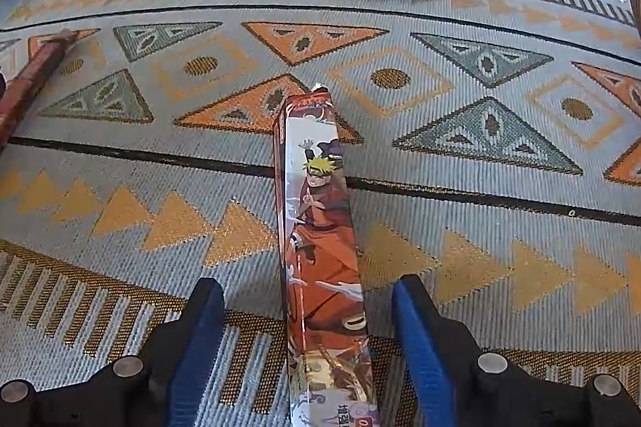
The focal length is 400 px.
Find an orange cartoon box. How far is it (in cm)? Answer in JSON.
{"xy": [334, 418], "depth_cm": 8.5}
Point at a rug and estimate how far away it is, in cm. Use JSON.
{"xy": [520, 159], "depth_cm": 15.3}
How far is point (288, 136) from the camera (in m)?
0.139
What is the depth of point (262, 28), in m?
0.223
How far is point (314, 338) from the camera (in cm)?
9.7
